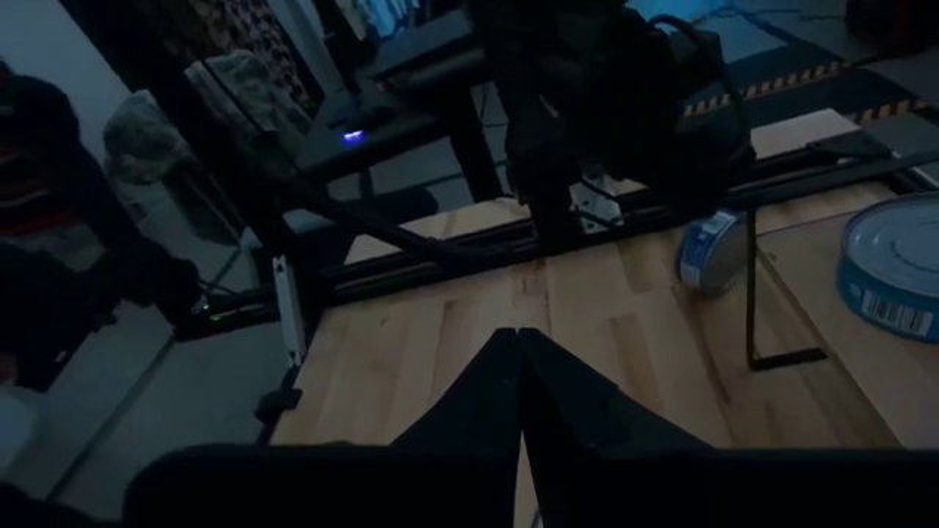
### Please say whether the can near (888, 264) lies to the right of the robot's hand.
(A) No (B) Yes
(B)

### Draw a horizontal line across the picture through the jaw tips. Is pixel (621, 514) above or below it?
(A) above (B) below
(B)

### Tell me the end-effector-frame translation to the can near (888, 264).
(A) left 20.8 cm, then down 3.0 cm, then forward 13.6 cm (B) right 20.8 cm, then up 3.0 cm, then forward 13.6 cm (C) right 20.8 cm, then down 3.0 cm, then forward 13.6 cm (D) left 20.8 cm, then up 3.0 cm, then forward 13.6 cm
(C)

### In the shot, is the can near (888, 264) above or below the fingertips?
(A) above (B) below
(A)

